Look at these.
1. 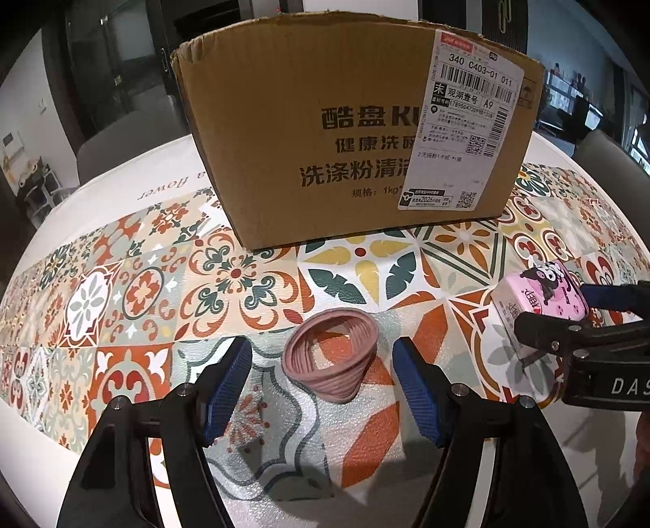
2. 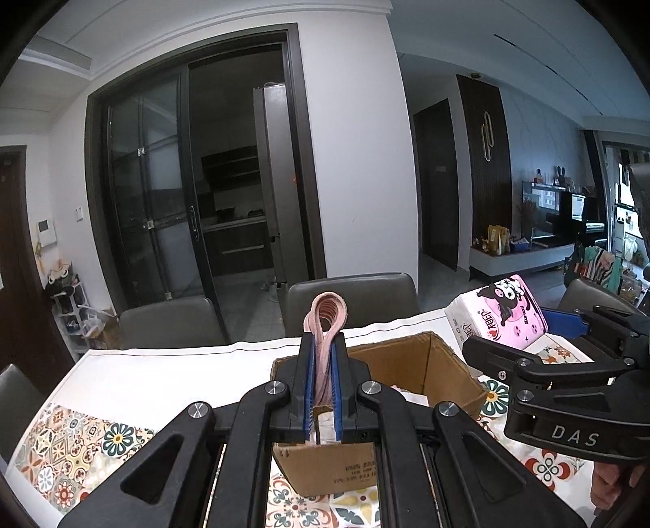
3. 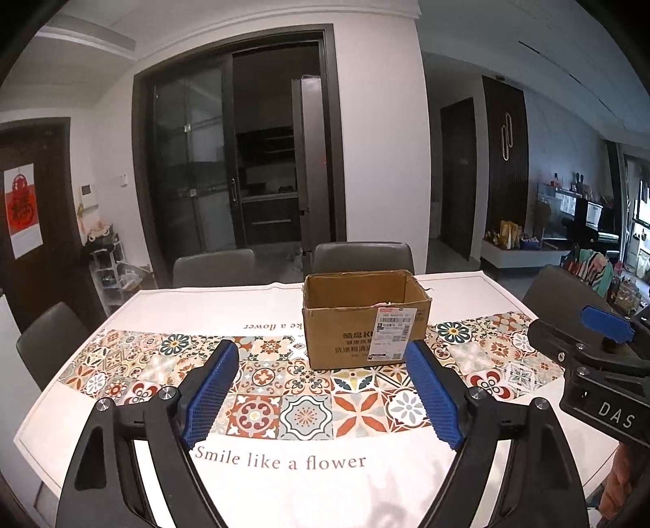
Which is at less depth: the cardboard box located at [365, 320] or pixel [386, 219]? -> cardboard box located at [365, 320]
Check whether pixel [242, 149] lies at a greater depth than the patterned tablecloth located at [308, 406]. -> Yes
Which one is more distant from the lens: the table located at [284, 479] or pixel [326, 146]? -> pixel [326, 146]
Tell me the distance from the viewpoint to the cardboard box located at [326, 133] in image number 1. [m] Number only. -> 0.115
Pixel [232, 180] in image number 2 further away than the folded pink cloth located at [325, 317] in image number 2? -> Yes
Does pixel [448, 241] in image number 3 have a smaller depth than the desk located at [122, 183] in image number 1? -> No
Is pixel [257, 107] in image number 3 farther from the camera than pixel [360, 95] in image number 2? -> Yes
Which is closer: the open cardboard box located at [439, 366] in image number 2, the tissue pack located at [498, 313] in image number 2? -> tissue pack
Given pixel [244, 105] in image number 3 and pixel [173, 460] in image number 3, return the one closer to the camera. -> pixel [173, 460] in image number 3
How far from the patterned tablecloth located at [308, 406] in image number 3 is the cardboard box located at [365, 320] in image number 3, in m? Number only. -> 0.185
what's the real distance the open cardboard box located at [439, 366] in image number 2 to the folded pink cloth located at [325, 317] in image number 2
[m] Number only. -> 0.263
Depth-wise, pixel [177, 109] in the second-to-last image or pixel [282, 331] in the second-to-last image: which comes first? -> pixel [177, 109] in the second-to-last image
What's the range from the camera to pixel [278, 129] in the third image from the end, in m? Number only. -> 0.110
